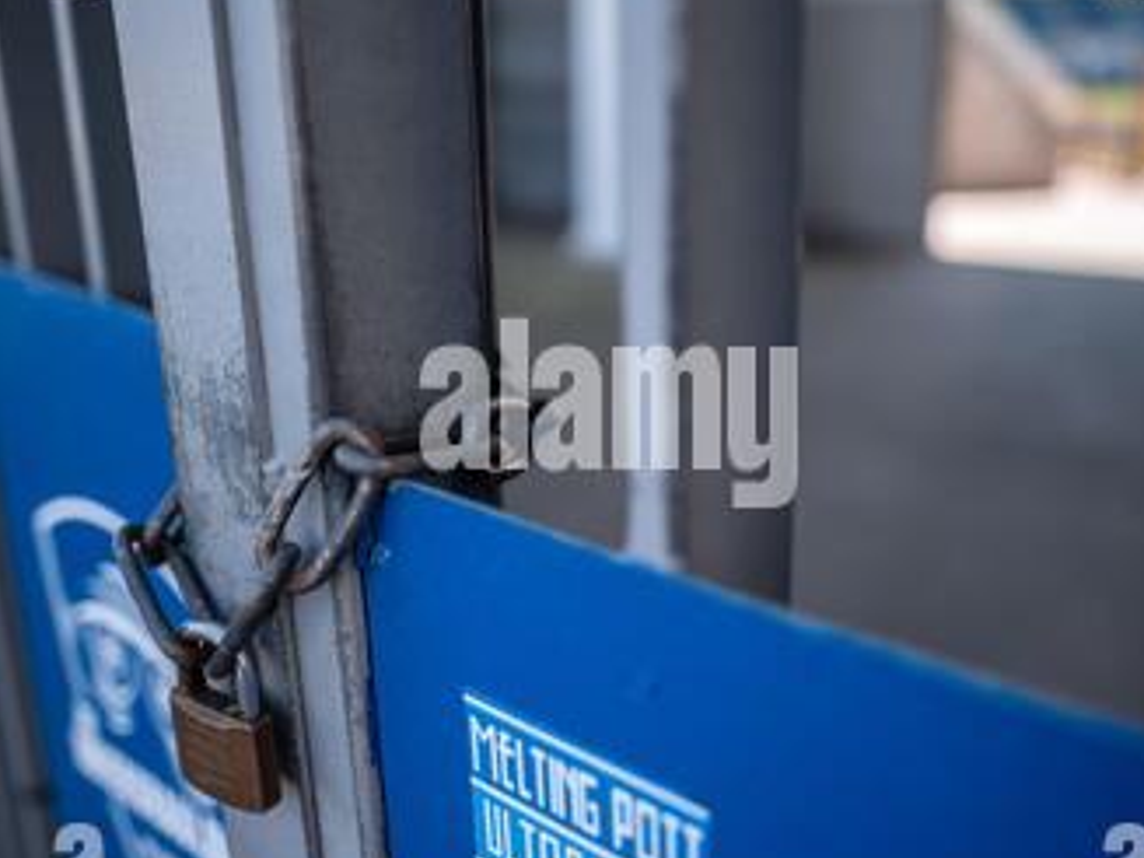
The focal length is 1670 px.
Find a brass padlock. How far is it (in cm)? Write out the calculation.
Position in the image: (222, 733)
Edge pixels: (183, 628), (257, 810)
Apparent span = √((257 - 183)² + (810 - 628)²) = 196 px
Actual span ≈ 7.0 cm
Depth = focal length × actual span / apparent span = 1670 × 7.0 / 196 = 59.6 cm
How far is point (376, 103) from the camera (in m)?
0.541
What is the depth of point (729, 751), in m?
0.488
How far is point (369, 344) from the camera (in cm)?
56.0
